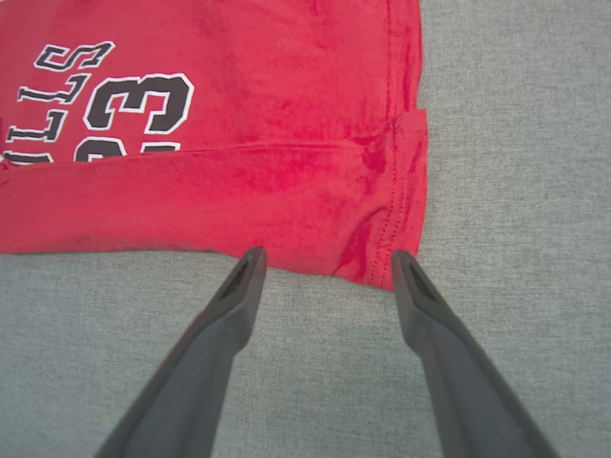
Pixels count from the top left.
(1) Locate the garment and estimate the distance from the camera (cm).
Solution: [259, 184], 17.5 centimeters
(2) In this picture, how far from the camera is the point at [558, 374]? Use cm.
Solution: That's 13.5 centimeters.
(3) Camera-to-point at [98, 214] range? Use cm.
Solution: Its depth is about 19.9 centimeters.
